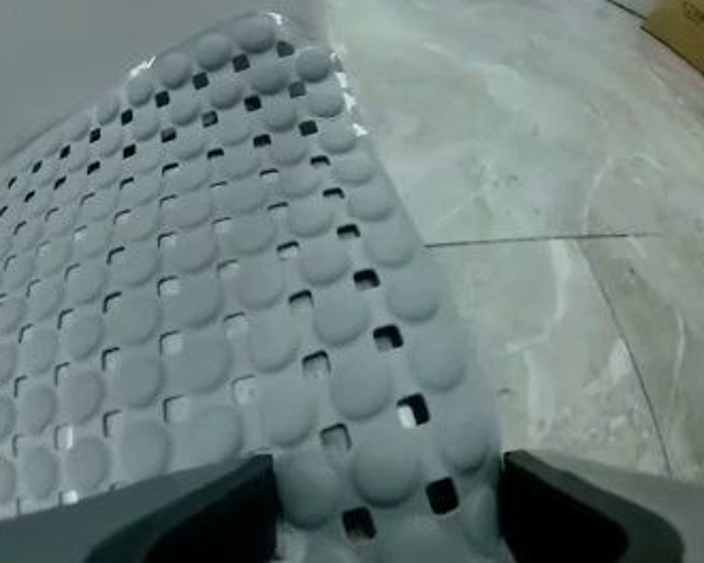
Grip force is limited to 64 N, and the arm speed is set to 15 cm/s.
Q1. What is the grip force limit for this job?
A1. The grip force limit is 64 N.

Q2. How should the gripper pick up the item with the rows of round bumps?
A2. Pinch it firmly by its edge and lift slowly, since it may bend or sag.

Q3. closest to cam between point 540,131 and the mat near 353,404?
A3. the mat near 353,404

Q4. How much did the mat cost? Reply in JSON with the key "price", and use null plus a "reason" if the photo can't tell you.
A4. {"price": null, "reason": "The photo does not show what the mat cost."}

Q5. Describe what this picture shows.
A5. A gripper's two dark-tipped fingers are at the edge of a grey, bumpy mat with square holes, with a pale marble-look tiled surface beside it.

